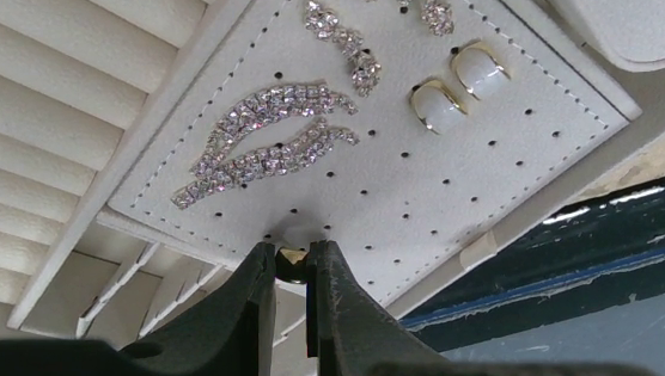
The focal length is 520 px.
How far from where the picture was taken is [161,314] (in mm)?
172

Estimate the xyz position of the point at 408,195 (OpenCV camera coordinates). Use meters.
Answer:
(0.021, 0.002, 0.144)

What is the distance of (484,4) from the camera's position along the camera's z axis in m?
0.106

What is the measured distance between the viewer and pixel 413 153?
5.27 inches

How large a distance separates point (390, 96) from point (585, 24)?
0.044 m

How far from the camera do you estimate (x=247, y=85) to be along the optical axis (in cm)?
11.5

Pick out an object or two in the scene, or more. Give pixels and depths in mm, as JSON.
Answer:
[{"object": "small gold stud", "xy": [293, 256], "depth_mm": 139}]

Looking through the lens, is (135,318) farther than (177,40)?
Yes

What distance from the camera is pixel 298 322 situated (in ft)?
0.605

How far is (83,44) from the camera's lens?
0.357ft

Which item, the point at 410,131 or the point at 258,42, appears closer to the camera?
the point at 258,42

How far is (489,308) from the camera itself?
13.03 inches

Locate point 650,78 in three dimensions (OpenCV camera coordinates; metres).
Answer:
(0.081, -0.028, 0.129)

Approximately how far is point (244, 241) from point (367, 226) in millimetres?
36

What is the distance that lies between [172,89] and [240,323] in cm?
5.4

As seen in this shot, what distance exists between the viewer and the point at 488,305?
1.083 ft

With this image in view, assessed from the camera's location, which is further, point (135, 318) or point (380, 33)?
point (135, 318)
